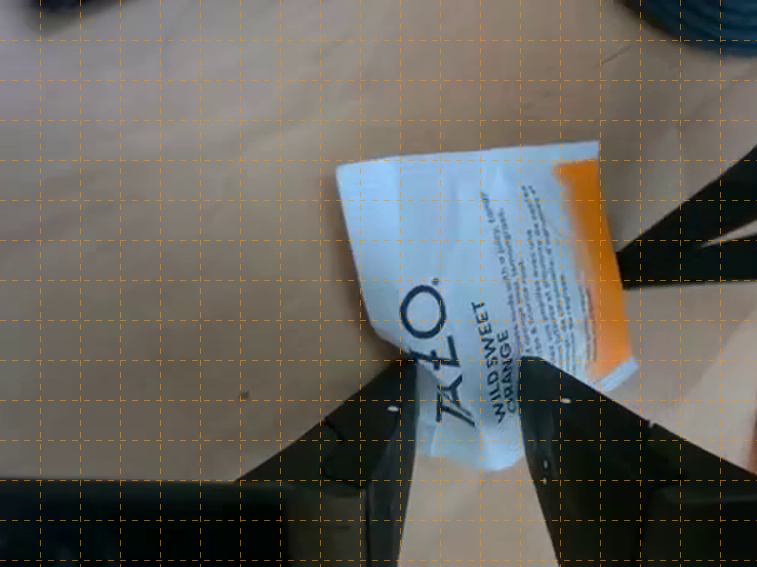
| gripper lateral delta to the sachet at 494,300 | 0.7 centimetres to the right |
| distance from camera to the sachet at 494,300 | 9.7 centimetres |
